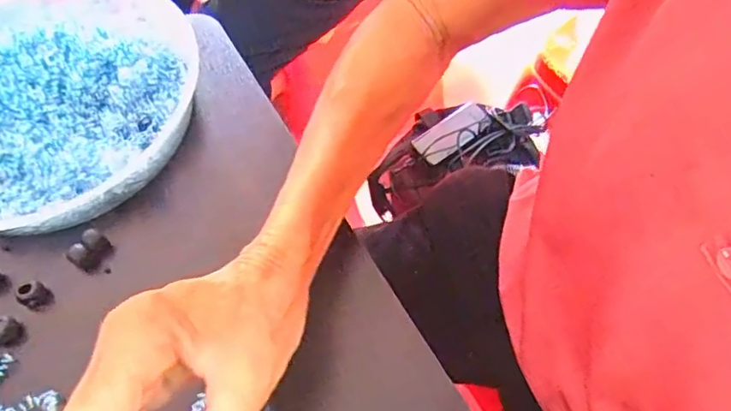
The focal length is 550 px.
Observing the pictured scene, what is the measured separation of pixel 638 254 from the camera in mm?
285

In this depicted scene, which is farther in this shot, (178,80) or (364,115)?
(178,80)

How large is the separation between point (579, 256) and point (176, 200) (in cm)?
27.9

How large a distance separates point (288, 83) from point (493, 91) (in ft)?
1.271

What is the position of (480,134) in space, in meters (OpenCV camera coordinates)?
(0.175, -0.108, 0.837)

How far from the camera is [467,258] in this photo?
53.8 cm

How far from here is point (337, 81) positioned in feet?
1.106

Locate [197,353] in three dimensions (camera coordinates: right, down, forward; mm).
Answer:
(-68, 60, 223)

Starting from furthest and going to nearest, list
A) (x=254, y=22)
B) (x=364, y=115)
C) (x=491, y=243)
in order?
(x=254, y=22), (x=491, y=243), (x=364, y=115)

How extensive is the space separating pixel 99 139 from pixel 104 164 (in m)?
0.034

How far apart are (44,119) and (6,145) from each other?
0.103 feet

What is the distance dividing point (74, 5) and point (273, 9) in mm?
378

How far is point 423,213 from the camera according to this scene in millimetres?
531

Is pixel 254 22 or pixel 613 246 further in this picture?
pixel 254 22

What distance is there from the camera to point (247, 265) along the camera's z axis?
0.856 ft

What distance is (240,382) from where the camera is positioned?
0.743 ft

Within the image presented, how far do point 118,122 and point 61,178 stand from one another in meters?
0.056

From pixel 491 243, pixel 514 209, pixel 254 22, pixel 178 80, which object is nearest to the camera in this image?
pixel 178 80

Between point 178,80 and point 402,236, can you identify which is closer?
point 178,80

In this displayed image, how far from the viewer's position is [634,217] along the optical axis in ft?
0.929

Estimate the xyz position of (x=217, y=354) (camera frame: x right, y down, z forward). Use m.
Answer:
(-0.061, 0.061, 0.226)

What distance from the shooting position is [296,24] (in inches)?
31.98

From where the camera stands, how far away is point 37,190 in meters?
0.369
